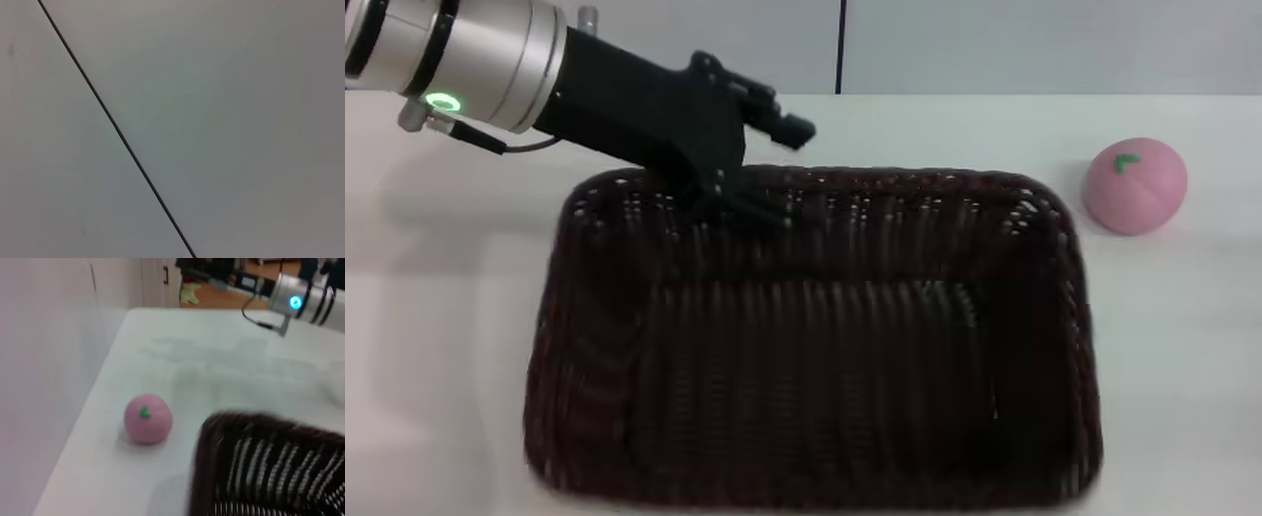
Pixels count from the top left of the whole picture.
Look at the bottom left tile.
| the spot at pixel column 272, row 367/the spot at pixel column 38, row 297 closer to camera | the spot at pixel column 38, row 297 |
| the peach at column 148, row 417 range from camera | 44 cm |
| the spot at pixel column 310, row 485 depth | 40 cm |
| dist the spot at pixel column 38, row 297 to the peach at column 148, row 417 | 20 cm |
| camera proximity the spot at pixel column 260, row 487 vs the spot at pixel column 338, row 343 | the spot at pixel column 260, row 487 |
| the spot at pixel column 338, row 343 → the spot at pixel column 272, row 367 length | 19 cm |
